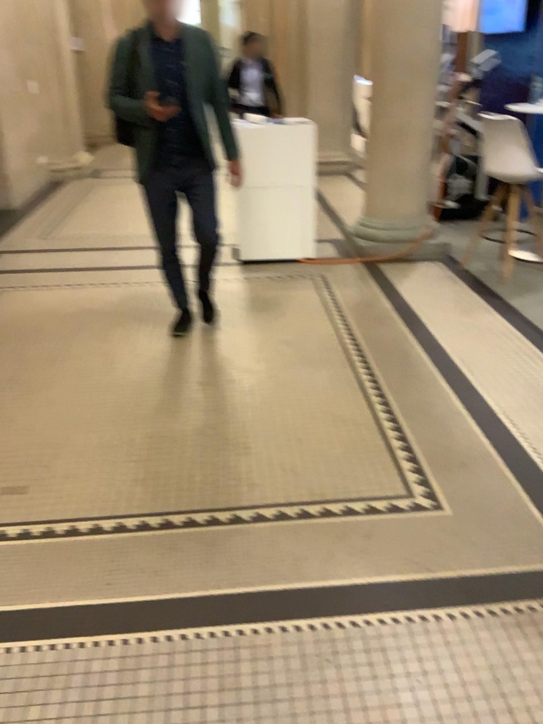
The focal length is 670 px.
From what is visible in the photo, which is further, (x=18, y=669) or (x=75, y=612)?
(x=75, y=612)

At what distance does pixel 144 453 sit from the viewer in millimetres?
2743

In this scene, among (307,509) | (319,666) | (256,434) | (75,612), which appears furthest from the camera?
(256,434)

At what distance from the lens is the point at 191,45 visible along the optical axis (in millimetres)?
3486

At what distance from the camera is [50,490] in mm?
2512

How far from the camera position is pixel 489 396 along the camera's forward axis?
10.3 ft

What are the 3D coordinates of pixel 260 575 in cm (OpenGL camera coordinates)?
(-4, -66, -207)

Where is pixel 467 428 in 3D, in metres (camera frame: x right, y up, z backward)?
(0.84, -0.28, -2.87)

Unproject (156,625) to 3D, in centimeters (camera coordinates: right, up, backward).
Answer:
(-33, -75, -190)

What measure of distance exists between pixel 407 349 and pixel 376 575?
181cm

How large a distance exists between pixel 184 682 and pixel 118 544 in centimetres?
62

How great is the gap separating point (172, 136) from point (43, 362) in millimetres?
1380

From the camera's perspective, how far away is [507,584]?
2.01 metres

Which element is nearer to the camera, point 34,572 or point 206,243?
point 34,572

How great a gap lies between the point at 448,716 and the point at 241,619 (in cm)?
61

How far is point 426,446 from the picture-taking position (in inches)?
108

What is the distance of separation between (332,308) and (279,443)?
1680 mm

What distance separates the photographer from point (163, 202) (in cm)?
375

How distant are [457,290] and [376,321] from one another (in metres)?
0.86

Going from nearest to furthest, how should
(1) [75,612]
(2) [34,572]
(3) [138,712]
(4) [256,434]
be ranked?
1. (3) [138,712]
2. (1) [75,612]
3. (2) [34,572]
4. (4) [256,434]

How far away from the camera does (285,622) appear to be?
1.90 metres

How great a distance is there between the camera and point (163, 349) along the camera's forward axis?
12.2ft

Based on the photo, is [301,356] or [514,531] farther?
[301,356]
